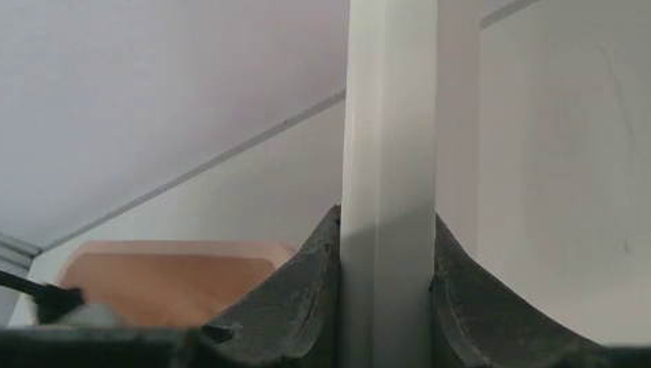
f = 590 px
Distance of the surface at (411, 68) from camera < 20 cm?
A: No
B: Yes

B

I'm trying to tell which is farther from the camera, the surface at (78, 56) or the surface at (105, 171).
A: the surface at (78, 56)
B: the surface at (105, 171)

B

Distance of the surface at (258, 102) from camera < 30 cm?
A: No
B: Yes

A

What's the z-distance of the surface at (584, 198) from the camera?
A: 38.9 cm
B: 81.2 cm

A

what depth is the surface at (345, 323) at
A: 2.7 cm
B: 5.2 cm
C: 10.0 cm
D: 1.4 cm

C

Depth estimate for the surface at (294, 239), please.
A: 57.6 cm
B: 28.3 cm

A

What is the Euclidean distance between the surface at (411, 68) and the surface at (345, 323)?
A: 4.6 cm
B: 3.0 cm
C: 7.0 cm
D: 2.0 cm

A

